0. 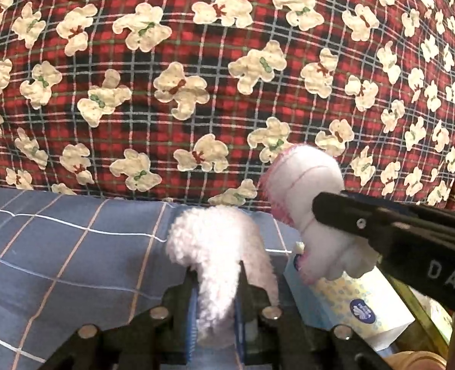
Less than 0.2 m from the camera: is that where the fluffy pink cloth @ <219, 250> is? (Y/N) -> Y
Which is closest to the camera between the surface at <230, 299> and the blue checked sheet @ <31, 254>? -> the surface at <230, 299>
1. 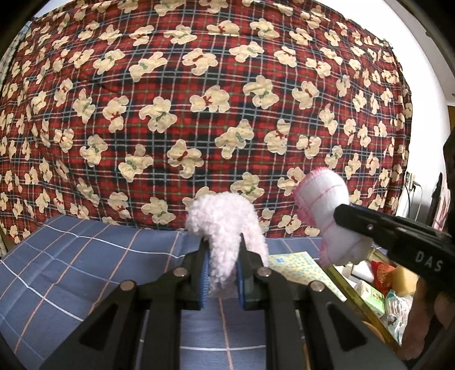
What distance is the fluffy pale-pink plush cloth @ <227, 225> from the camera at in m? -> about 0.102 m
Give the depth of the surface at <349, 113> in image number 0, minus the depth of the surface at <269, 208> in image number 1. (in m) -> -0.072 m
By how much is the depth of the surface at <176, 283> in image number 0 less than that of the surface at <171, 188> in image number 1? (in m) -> 0.135 m
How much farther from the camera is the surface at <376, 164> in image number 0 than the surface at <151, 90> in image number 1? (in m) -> 0.120 m
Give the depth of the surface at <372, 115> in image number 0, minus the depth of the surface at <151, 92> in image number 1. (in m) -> 0.065 m
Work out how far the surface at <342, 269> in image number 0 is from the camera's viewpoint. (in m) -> about 0.122 m
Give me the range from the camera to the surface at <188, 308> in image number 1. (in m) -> about 0.066 m
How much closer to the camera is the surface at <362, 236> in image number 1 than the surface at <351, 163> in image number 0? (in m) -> 0.273 m
